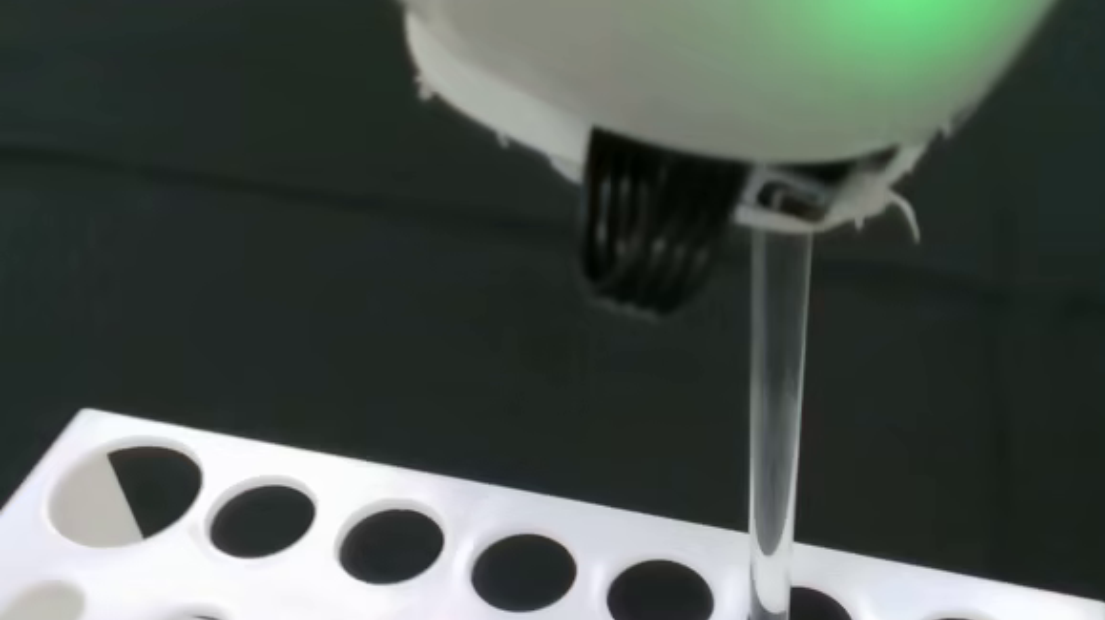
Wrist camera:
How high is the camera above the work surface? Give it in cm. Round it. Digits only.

28

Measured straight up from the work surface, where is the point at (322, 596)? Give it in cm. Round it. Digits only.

9

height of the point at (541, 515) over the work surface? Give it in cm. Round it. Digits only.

9

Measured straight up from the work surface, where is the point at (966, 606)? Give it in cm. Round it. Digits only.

9

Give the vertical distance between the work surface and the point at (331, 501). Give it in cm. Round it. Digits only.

9

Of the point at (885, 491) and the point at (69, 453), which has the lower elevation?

point at (885, 491)

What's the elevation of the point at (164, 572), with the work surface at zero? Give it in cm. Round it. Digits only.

9

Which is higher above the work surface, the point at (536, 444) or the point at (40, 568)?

point at (40, 568)

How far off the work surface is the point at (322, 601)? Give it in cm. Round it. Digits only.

9

